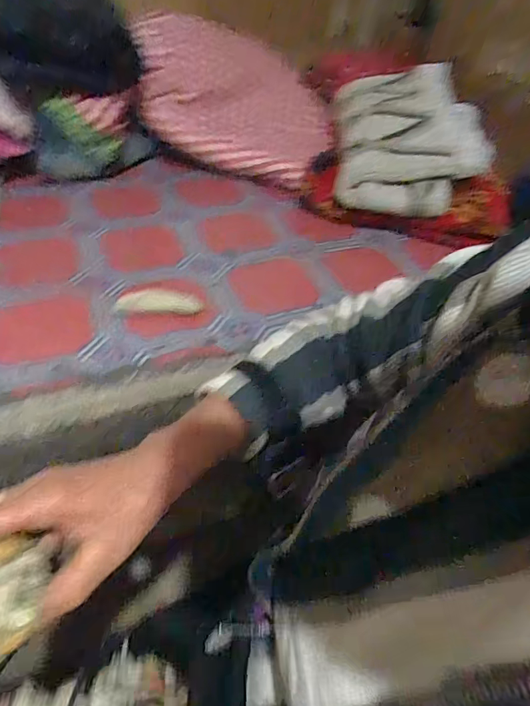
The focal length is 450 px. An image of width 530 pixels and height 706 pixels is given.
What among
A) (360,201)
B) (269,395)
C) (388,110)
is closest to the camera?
(269,395)

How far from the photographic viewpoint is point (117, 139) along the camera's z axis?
33.13 inches

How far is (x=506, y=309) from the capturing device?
23.2 centimetres

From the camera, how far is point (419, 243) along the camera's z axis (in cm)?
83.6

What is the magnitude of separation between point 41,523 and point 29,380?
0.975ft

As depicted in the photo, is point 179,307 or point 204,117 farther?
point 204,117

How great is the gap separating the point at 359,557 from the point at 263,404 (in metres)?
0.148

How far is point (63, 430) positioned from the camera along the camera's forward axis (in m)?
0.487

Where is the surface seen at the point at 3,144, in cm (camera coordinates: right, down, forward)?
(-45.8, -36.6, 78.8)

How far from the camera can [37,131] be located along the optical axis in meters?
0.819

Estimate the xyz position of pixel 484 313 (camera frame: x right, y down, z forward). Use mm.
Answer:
(118, -21, 241)

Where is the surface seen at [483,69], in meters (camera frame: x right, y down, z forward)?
(0.453, -0.589, 0.931)

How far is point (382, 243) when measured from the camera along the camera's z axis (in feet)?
2.704

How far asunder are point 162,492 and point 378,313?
0.666 feet

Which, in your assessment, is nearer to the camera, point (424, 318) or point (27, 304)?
point (424, 318)

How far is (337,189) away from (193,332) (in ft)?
1.357

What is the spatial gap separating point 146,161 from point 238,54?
0.280 metres

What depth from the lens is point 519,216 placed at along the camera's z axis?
32.11 inches

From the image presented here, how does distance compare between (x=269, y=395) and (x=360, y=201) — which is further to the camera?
(x=360, y=201)

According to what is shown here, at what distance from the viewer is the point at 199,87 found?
3.023 ft

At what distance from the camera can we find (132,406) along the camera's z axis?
513mm

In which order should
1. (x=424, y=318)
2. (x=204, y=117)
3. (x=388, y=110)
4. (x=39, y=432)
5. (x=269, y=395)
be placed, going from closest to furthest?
1. (x=424, y=318)
2. (x=269, y=395)
3. (x=39, y=432)
4. (x=388, y=110)
5. (x=204, y=117)

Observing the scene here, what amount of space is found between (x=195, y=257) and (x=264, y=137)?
0.521 metres
